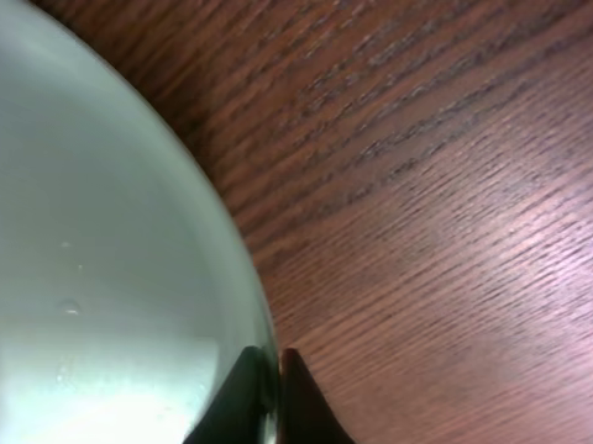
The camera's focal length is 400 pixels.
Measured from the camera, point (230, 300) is 10 centimeters away.
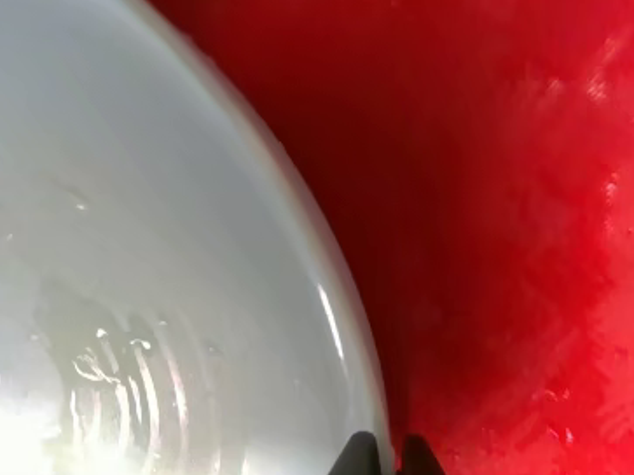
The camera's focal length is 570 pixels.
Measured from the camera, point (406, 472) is 8 centimeters away.
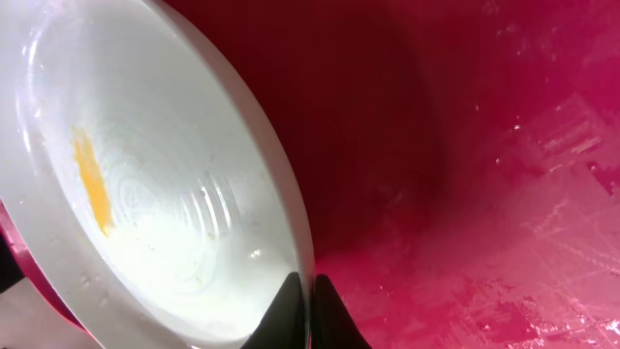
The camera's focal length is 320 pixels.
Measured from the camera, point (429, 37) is 7 centimeters away.
